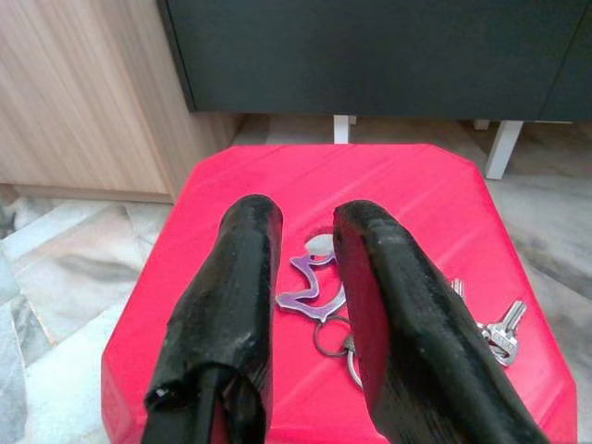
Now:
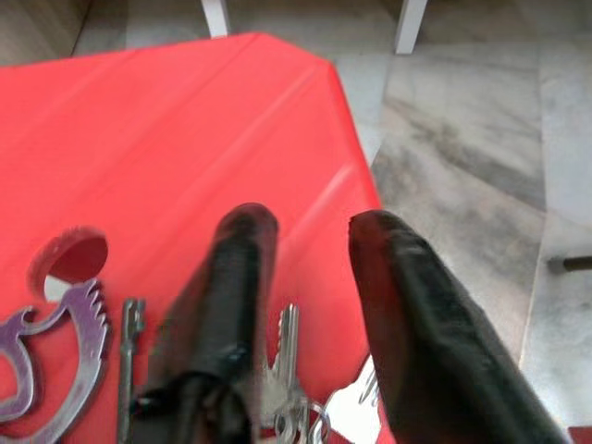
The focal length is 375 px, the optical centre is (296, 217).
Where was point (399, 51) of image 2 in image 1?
[489, 176]
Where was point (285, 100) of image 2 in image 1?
[445, 160]
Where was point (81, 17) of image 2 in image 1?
[235, 129]
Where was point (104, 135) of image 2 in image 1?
[340, 166]
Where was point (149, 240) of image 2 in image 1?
hidden
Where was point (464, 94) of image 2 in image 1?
[552, 216]
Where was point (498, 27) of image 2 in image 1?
[583, 166]
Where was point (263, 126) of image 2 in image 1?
[434, 170]
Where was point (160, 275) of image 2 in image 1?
hidden
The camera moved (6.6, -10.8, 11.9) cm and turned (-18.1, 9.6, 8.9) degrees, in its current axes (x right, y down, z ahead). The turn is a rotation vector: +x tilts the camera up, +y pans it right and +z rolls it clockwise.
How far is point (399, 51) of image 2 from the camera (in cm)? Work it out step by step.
In image 1: (489, 176)
Lens distortion: small
Corrected for the turn = (489, 176) rotated by (18.1, -9.6, -8.9) degrees = (412, 29)
Parallax in y = 29 − 51 = -22 px
Pixels from centre = 29 − 217 = -188 px
Depth = (focal length × move down − pixels from centre × move ahead) / parallax = (375 × (-10.8) − (-188) × 11.9) / (-22) = (-4050 − (-2237.2)) / (-22) = -1812.8 / (-22) = 82.4 cm
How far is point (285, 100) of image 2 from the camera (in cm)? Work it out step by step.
In image 1: (445, 160)
Lens distortion: small
Corrected for the turn = (445, 160) rotated by (18.1, -9.6, -8.9) degrees = (368, 15)
Parallax in y = 15 − 100 = -85 px
Pixels from centre = 15 − 217 = -202 px
Depth = (focal length × move down − pixels from centre × move ahead) / parallax = (375 × (-10.8) − (-202) × 11.9) / (-85) = (-4050 − (-2403.8)) / (-85) = -1646.2 / (-85) = 19.4 cm
